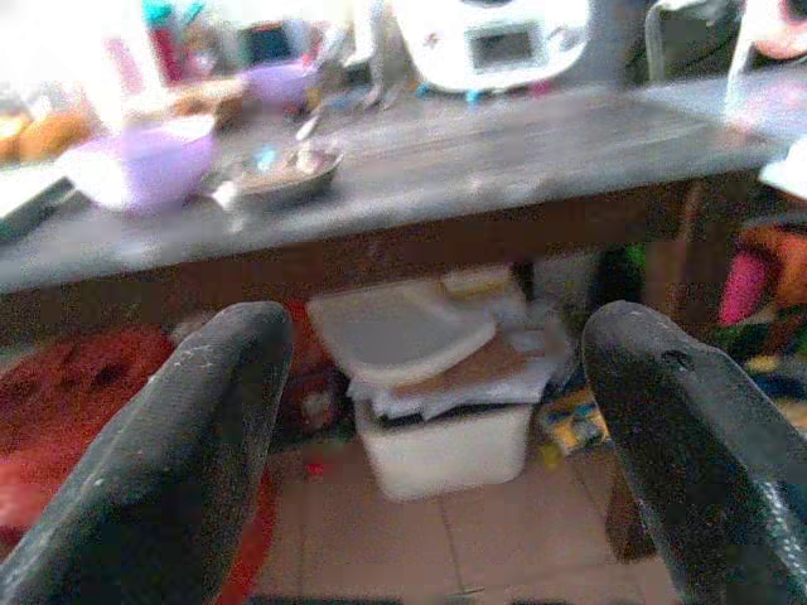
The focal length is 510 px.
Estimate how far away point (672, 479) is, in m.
0.071
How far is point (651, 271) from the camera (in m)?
0.589
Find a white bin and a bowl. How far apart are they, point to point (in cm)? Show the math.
White bin: at (438, 456), depth ≈ 96.8 cm
Bowl: at (141, 170), depth ≈ 45.7 cm
Gap across the image ≈ 50.9 cm
Depth gap = 96.8 − 45.7 = 51.1 cm
Straight-line distance = √(gap across the image² + depth gap²) = √(50.9² + 51.1²) = 72.1 cm
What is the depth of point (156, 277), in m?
0.447
